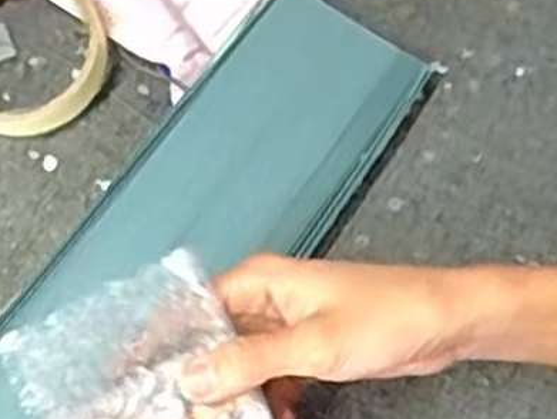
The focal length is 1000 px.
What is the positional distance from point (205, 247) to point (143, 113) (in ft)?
0.285

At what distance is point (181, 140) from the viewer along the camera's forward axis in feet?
1.574

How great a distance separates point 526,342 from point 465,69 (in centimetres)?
18.6

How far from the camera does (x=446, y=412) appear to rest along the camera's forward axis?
0.467 m

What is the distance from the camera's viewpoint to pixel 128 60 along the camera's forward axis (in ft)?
1.667

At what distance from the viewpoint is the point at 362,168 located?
0.497 m

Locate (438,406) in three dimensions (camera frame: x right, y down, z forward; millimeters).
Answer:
(73, 91, 467)

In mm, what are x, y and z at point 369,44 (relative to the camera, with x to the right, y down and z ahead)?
(45, -83, 512)

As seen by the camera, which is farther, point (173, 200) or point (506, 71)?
point (506, 71)

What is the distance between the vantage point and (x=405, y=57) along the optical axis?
51.0 centimetres

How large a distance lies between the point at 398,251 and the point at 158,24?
16.6cm

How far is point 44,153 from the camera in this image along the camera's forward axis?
1.618 feet

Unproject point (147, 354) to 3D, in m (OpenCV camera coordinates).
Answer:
(-0.050, 0.055, 0.371)

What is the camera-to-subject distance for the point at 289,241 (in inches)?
18.94

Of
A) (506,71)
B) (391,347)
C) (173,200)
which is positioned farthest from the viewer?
(506,71)

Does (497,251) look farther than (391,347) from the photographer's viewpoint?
Yes

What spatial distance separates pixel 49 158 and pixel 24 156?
1.3 cm

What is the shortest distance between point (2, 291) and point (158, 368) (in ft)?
0.437

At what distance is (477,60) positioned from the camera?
0.537m

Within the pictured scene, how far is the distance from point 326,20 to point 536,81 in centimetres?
11.3

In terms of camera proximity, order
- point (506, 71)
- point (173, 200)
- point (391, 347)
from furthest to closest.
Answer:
1. point (506, 71)
2. point (173, 200)
3. point (391, 347)

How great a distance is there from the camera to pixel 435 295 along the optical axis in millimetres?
378
